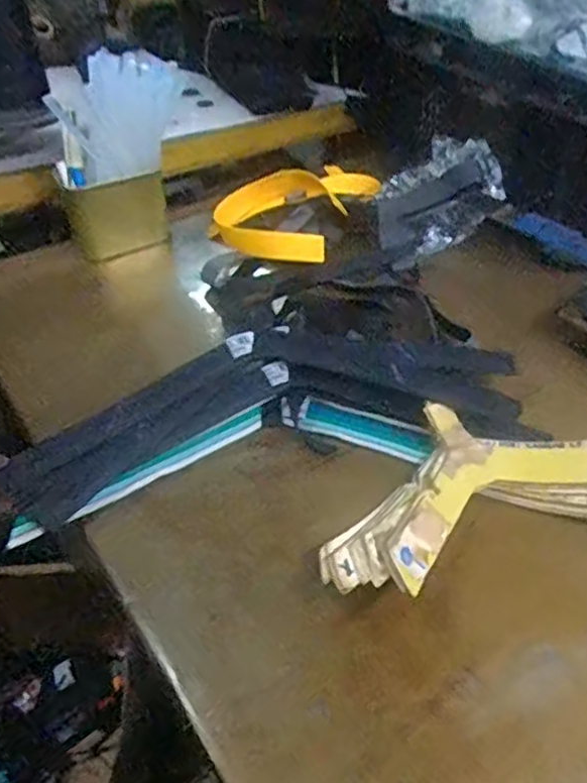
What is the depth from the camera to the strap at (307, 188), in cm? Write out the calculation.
Opposite edges: (209, 230), (381, 185)
Real span across the view: about 19.5 cm
Span in the image = sqrt((381 - 209)^2 + (230 - 185)^2) = 178 px
Focal length: about 650 px
Distance from the camera = focal length * real span / span in the image = 650 * 19.5 / 178 = 71.2 cm
